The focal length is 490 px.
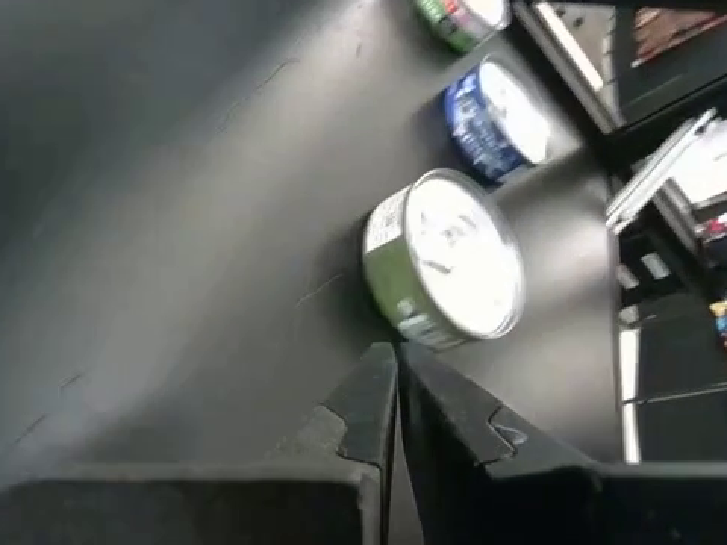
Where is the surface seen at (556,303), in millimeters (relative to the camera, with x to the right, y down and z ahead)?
(138, 22, 354)

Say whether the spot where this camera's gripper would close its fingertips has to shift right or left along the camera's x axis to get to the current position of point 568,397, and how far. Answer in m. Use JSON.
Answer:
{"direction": "right", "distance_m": 0.126}

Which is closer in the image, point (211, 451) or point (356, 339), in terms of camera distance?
point (211, 451)

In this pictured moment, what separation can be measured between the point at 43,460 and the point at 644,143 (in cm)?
58.2

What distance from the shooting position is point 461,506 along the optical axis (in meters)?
0.064

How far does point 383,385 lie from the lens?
0.081m

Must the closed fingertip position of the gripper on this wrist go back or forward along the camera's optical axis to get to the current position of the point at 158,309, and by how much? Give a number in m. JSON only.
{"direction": "forward", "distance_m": 0.049}

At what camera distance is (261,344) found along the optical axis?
0.180 metres

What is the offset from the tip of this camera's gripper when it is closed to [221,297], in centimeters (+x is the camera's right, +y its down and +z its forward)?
(-5.9, -1.1, 6.6)

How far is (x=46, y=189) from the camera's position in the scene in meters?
0.148

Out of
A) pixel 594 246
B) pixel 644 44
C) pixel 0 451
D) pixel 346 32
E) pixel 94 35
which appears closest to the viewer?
pixel 0 451

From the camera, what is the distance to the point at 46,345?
13.4 cm

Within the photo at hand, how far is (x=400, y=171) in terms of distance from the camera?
0.916 ft

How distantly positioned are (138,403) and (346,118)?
0.178 m

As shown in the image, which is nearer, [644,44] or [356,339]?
[356,339]

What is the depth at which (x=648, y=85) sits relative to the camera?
357.5 centimetres

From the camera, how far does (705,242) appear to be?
644mm

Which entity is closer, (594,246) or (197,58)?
(197,58)

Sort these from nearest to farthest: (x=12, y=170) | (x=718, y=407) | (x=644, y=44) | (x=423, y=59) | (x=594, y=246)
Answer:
(x=12, y=170) < (x=423, y=59) < (x=594, y=246) < (x=718, y=407) < (x=644, y=44)

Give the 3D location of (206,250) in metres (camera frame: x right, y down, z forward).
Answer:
(-0.058, -0.008, 0.179)

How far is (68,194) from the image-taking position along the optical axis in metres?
0.152

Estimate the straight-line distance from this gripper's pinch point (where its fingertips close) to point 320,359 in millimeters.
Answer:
91

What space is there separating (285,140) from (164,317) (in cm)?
10.4

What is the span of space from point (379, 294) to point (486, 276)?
0.191 feet

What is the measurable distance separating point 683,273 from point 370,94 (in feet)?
1.738

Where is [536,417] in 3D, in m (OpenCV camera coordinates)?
(0.102, 0.085, 0.288)

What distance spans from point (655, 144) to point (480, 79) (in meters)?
0.302
